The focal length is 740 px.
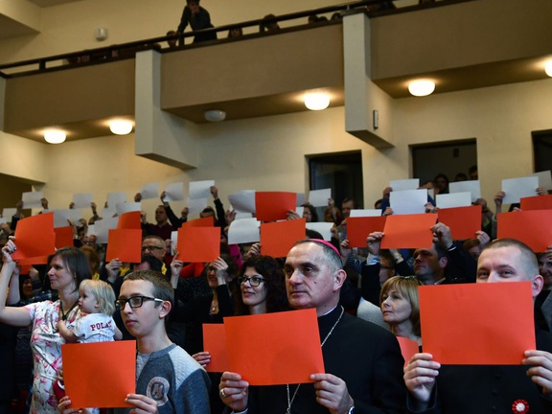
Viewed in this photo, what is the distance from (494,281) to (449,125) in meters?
6.98

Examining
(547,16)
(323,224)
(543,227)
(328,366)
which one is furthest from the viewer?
(547,16)

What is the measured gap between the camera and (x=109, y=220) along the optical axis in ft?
23.8

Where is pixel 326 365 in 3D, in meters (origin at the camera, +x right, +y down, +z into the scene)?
(0.17, 0.54, 2.56)

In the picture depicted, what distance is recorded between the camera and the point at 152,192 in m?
8.36

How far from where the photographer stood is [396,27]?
8509 mm

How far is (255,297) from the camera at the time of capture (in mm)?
3440

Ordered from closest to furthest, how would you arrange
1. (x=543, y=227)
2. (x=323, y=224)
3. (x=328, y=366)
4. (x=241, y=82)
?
(x=328, y=366) → (x=543, y=227) → (x=323, y=224) → (x=241, y=82)

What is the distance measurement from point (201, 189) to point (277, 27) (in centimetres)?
274

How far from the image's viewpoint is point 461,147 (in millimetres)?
9318

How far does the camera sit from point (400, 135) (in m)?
9.37

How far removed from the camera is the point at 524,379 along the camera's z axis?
2293mm

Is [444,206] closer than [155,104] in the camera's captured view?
Yes

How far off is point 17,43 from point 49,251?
35.0ft

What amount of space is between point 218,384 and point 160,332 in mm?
873

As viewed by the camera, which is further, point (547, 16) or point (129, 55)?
point (129, 55)

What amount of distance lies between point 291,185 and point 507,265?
7.59 m

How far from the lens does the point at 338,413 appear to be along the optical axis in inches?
89.4

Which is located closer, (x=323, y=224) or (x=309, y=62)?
(x=323, y=224)

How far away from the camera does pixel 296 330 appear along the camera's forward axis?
7.76 ft

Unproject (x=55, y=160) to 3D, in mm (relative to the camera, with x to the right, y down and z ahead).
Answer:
(-3501, -737, 11668)

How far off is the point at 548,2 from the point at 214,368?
6.08 m

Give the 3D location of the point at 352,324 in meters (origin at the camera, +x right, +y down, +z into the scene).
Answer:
(0.27, 0.41, 2.63)
